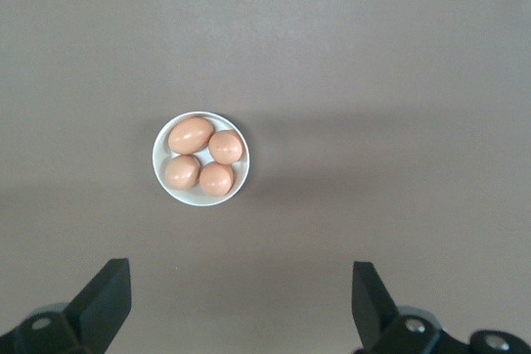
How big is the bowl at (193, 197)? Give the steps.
Real size ≈ 12.1 cm
Edges: (153, 158), (248, 158)
Size in the image = 248 - 153 = 95 px
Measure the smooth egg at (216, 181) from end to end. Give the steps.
Real size ≈ 4.1 cm
Edges: (216, 162), (216, 196)
Size in the image = 196 - 162 = 34 px
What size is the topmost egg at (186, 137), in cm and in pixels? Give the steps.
Real size ≈ 5.8 cm
Edges: (169, 146), (211, 125)
Size in the image = sqrt((211 - 169)^2 + (146 - 125)^2) = 47 px
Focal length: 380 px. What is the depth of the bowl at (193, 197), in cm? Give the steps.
Distance from the camera = focal length * real size / size in the image = 380 * 12.1 / 95 = 48.4 cm
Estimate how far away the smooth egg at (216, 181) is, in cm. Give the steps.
Distance from the camera = focal length * real size / size in the image = 380 * 4.1 / 34 = 45.8 cm
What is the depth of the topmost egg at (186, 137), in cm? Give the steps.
Distance from the camera = focal length * real size / size in the image = 380 * 5.8 / 47 = 46.9 cm
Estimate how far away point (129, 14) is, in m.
0.478
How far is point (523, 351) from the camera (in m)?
0.093
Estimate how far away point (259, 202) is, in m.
0.518
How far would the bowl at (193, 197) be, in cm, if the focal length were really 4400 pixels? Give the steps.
Distance from the camera = focal length * real size / size in the image = 4400 * 12.1 / 95 = 560.4 cm
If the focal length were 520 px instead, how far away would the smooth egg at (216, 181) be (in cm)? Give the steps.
Distance from the camera = focal length * real size / size in the image = 520 * 4.1 / 34 = 62.7 cm
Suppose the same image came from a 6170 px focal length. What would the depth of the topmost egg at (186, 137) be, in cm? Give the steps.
Distance from the camera = focal length * real size / size in the image = 6170 * 5.8 / 47 = 761.4 cm
